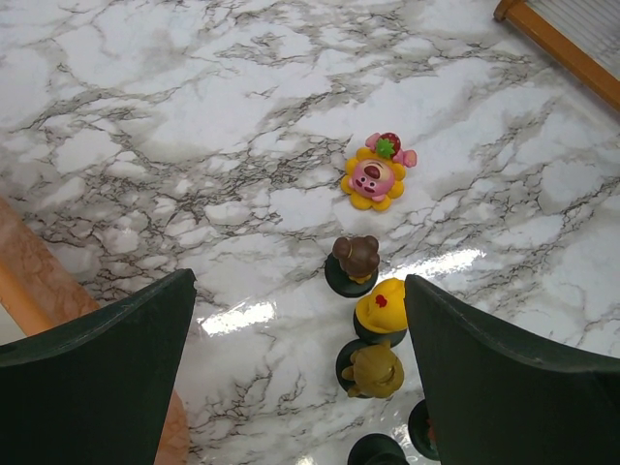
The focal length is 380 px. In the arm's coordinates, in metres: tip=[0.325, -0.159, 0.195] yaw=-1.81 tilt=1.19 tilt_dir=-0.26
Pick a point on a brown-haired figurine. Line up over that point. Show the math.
Brown-haired figurine: pixel (352, 265)
Spot straight below the gripper: (290, 325)
Offset right in the picture: about 0.045 m
Offset up in the picture: about 0.040 m
Picture right, in the arm's axes = (cos(yaw), sin(yaw)) = (cos(-1.81), sin(-1.81)) = (-0.237, -0.972)
Picture up, in the arm's axes = (-sin(yaw), cos(yaw)) = (0.972, -0.237)
Move = offset right * picture right + offset up * picture up = 0.045 * (-0.237, -0.972) + 0.040 * (0.972, -0.237) = (0.028, -0.053) m
Goal = tip + move = (0.325, -0.159) + (0.028, -0.053) = (0.353, -0.212) m
Length of the move = sqrt(0.028^2 + (-0.053)^2) = 0.060 m
Already lined up (within 0.02 m)? 0.060 >= 0.02, so no
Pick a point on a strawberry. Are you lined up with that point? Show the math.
Strawberry: pixel (388, 144)
Spot straight below the gripper: (290, 325)
Offset right in the picture: about 0.078 m
Offset up in the picture: about 0.144 m
Picture right, in the arm's axes = (cos(yaw), sin(yaw)) = (cos(-1.81), sin(-1.81)) = (-0.237, -0.972)
Picture up, in the arm's axes = (-sin(yaw), cos(yaw)) = (0.972, -0.237)
Move = offset right * picture right + offset up * picture up = 0.078 * (-0.237, -0.972) + 0.144 * (0.972, -0.237) = (0.121, -0.110) m
Goal = tip + move = (0.325, -0.159) + (0.121, -0.110) = (0.446, -0.269) m
Length of the move = sqrt(0.121^2 + (-0.110)^2) = 0.164 m
Lined up (within 0.02 m)? 0.164 >= 0.02, so no
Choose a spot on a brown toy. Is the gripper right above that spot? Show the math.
Brown toy: pixel (375, 372)
Spot straight below the gripper: (290, 325)
Offset right in the picture: about 0.058 m
Offset up in the picture: about -0.036 m
Picture right, in the arm's axes = (cos(yaw), sin(yaw)) = (cos(-1.81), sin(-1.81)) = (-0.237, -0.972)
Picture up, in the arm's axes = (-sin(yaw), cos(yaw)) = (0.972, -0.237)
Move = offset right * picture right + offset up * picture up = 0.058 * (-0.237, -0.972) + (-0.036) * (0.972, -0.237) = (-0.049, -0.048) m
Goal = tip + move = (0.325, -0.159) + (-0.049, -0.048) = (0.276, -0.207) m
Length of the move = sqrt((-0.049)^2 + (-0.048)^2) = 0.069 m
Lined up (within 0.02 m)? 0.069 >= 0.02, so no
